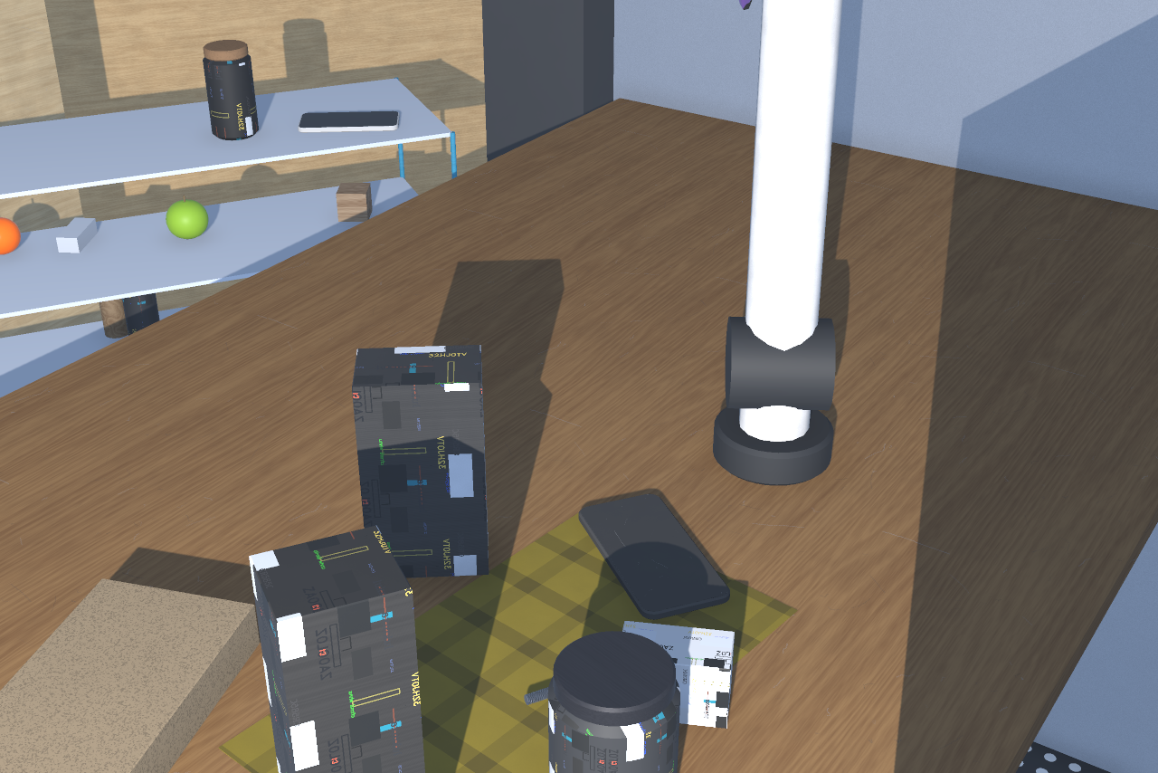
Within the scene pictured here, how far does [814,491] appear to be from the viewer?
1294 millimetres

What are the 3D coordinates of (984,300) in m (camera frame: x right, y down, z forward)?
(0.460, -0.098, 1.638)

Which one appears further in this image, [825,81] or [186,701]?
[825,81]

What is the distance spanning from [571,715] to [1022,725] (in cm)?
34.4

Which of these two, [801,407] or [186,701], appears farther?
[801,407]

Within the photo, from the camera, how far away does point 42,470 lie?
1.325 m

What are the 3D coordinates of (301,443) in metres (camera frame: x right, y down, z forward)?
(-0.262, 0.054, 1.366)

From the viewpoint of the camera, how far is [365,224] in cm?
183.1

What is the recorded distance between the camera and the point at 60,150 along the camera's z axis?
2.148 m

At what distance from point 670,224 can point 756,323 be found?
590 mm

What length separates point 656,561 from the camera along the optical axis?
1.187m

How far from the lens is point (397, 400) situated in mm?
1099

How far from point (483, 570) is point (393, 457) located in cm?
13.0

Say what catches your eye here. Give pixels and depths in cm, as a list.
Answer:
- jar (613, 706): 89.8 cm
- box (423, 455): 112.4 cm

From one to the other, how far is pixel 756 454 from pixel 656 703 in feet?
1.387

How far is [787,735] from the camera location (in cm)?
102.2

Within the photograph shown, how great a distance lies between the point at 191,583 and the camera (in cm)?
117.6

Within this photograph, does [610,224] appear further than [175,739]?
Yes
